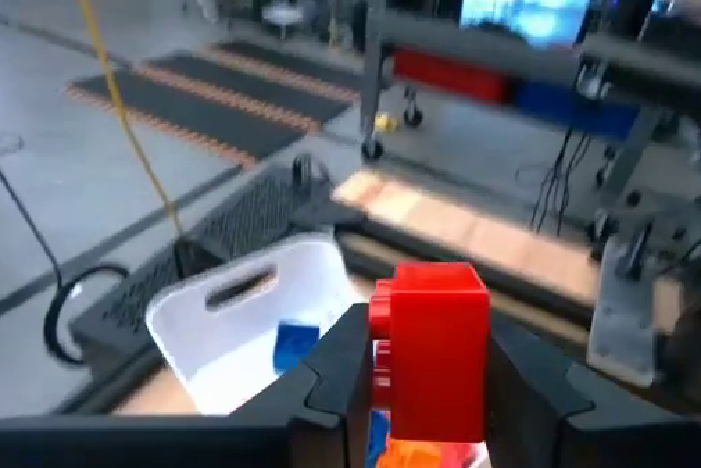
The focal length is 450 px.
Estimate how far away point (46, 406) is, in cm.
106.7
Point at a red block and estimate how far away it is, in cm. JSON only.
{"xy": [428, 313], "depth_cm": 8.8}
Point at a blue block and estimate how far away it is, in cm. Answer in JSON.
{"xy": [296, 335], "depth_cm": 34.7}
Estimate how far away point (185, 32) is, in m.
3.38
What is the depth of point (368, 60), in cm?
197.3
